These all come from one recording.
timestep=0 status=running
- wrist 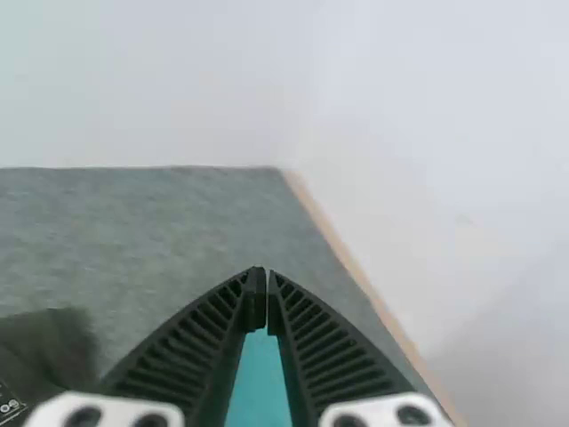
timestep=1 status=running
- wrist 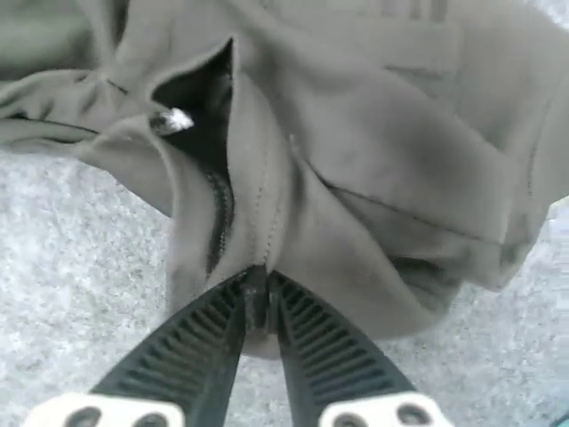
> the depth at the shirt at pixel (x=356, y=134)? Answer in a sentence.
The estimated depth of the shirt at pixel (x=356, y=134) from the camera is 14 centimetres.
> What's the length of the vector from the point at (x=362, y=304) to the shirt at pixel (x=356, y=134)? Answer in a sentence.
The estimated distance from the shirt at pixel (x=356, y=134) to the point at (x=362, y=304) is 6 centimetres.
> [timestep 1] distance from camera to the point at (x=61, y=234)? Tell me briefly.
The point at (x=61, y=234) sits 13 centimetres from the camera.
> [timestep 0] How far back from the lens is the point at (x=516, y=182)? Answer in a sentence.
The point at (x=516, y=182) appears at a camera distance of 46 centimetres.
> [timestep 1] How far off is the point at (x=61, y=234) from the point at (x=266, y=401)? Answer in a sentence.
The segment joining the point at (x=266, y=401) and the point at (x=61, y=234) has a length of 10 centimetres.
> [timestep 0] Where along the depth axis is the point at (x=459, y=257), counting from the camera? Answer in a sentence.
In camera coordinates, the point at (x=459, y=257) has a depth of 52 centimetres.
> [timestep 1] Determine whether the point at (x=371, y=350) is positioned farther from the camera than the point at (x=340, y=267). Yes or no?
No
